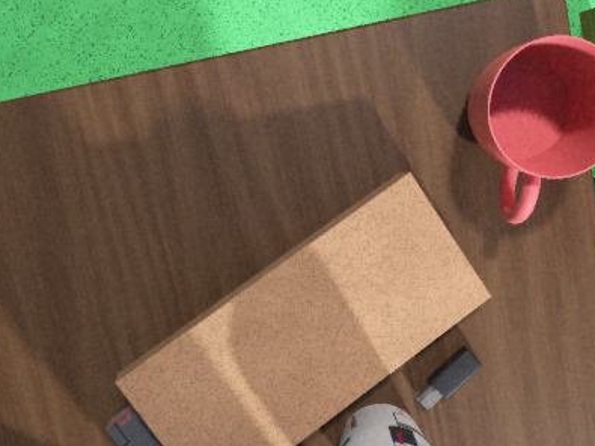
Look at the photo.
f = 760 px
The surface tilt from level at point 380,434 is 86 deg.
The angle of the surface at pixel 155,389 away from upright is 78 deg.
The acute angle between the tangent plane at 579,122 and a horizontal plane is 83 deg.
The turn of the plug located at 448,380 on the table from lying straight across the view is 44 deg.
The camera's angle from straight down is 9 deg.
